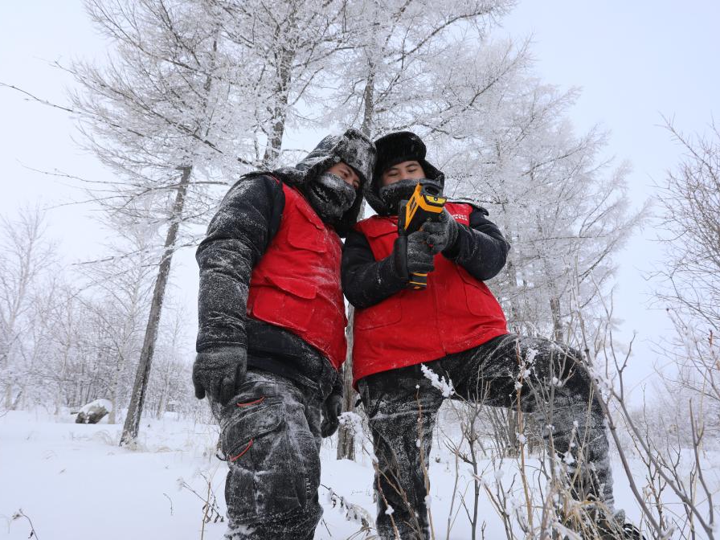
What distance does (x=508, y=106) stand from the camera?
875cm

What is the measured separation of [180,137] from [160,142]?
2.12ft

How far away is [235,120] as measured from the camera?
14.4ft

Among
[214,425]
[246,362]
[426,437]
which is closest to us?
[246,362]

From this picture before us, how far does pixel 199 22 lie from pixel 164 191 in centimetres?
273

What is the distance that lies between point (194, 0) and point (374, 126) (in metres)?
3.31

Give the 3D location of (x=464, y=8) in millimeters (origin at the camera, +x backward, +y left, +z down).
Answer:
(-5530, -1520, -3778)

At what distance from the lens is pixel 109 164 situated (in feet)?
21.5

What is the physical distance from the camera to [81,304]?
12057 millimetres

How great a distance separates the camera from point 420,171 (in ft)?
7.21

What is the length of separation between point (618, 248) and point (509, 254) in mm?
2684

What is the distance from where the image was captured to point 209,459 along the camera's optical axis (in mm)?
4171

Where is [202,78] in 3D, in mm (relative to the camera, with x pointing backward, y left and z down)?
(-5702, 2300, -2809)

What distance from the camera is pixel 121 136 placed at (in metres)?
6.19

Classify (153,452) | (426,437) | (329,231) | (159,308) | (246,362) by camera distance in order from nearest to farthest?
(246,362)
(426,437)
(329,231)
(153,452)
(159,308)

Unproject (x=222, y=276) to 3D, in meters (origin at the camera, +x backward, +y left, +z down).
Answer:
(-1.43, 0.50, 0.03)

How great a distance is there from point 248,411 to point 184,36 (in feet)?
23.1

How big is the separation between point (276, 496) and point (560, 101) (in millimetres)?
11437

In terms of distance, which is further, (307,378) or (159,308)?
(159,308)

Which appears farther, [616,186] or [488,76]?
[616,186]

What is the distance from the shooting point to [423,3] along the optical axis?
17.7ft

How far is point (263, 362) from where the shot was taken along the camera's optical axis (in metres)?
1.41
